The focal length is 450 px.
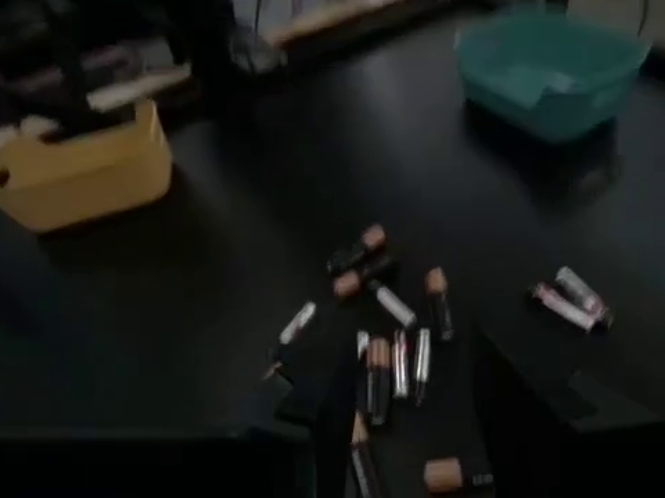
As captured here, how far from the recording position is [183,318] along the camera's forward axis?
0.33 meters

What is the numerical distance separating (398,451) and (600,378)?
0.386 ft

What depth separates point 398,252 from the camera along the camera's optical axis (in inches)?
13.11

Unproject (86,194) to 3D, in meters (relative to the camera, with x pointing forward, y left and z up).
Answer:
(0.408, 0.214, 0.048)

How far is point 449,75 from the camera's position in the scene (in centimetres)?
49.8

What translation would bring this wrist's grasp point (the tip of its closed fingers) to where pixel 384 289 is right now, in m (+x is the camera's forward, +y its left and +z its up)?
(0.194, -0.017, -0.008)

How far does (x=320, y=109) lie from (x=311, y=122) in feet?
0.08

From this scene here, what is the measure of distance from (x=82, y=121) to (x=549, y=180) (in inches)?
18.85

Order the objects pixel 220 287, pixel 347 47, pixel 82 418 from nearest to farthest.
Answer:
pixel 82 418 < pixel 220 287 < pixel 347 47

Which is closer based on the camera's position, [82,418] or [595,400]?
[595,400]

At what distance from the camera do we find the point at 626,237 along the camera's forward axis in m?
0.30

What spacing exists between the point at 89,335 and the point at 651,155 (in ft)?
1.50

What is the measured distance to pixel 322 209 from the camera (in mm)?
385

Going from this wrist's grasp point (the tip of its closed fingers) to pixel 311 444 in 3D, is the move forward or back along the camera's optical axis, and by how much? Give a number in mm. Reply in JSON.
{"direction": "back", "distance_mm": 51}

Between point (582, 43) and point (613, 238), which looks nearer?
point (613, 238)

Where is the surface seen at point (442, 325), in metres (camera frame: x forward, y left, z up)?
(0.269, -0.067, -0.046)

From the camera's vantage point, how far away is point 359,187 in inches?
15.53

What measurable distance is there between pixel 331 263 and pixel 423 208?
0.303 feet

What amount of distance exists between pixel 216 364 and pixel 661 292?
0.931 feet

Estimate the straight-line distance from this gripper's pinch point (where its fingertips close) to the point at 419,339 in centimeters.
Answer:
16.8

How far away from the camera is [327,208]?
1.265ft

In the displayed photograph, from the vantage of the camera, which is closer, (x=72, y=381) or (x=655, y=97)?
(x=72, y=381)

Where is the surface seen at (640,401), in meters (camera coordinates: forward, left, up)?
(0.223, -0.161, -0.080)

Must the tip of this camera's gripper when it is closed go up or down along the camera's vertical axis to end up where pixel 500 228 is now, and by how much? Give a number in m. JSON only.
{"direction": "up", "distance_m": 0.034}

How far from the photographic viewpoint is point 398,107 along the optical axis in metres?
0.47

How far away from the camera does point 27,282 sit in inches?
15.75

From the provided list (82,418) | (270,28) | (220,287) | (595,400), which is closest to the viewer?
(595,400)
